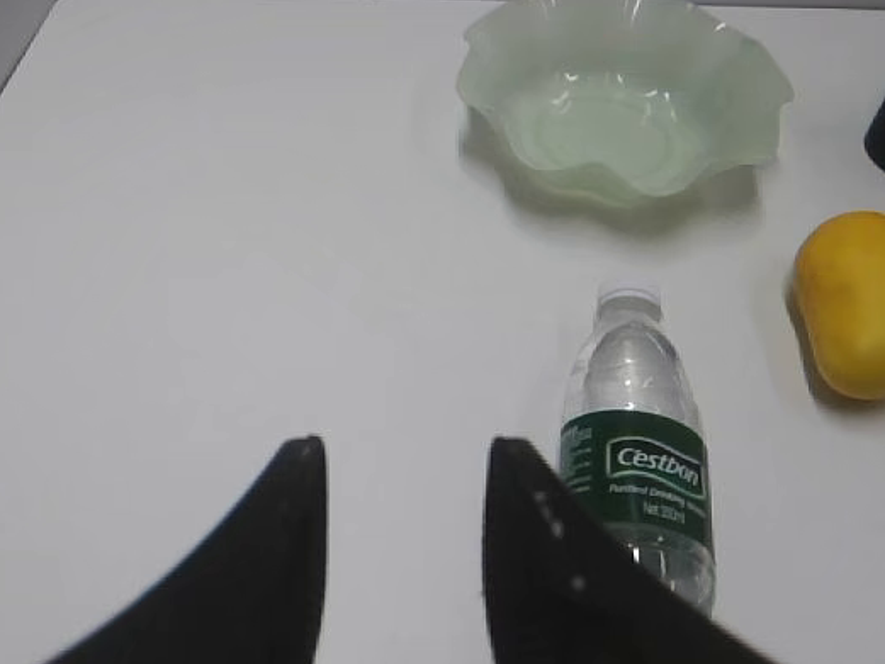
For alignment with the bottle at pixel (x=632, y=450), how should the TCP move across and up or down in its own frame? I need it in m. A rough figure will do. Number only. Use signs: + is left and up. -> [-0.10, -0.11]
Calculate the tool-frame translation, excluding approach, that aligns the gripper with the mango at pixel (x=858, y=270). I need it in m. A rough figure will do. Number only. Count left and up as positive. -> [-0.23, -0.07]
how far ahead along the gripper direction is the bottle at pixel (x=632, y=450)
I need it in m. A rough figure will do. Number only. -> 0.20
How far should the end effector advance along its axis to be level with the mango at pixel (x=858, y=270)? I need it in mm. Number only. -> 296
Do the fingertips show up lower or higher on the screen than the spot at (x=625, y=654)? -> higher
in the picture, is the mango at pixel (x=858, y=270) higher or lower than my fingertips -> higher
